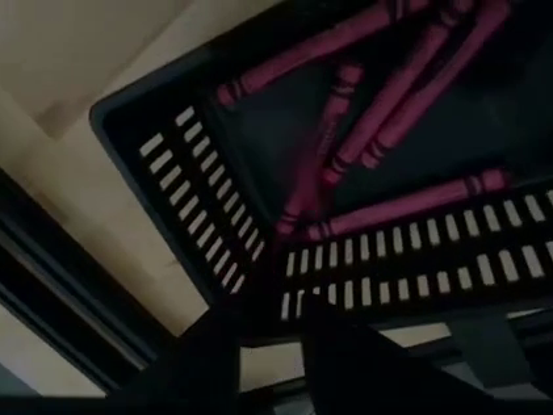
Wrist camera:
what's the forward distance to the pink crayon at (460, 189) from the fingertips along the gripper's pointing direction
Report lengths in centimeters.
6.7 centimeters

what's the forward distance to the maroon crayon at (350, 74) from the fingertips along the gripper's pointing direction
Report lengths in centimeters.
6.7 centimeters

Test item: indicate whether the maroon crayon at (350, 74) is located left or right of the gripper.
right

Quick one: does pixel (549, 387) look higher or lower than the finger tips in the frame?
lower

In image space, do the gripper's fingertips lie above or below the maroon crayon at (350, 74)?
below

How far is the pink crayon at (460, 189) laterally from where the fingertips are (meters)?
0.078 meters to the right

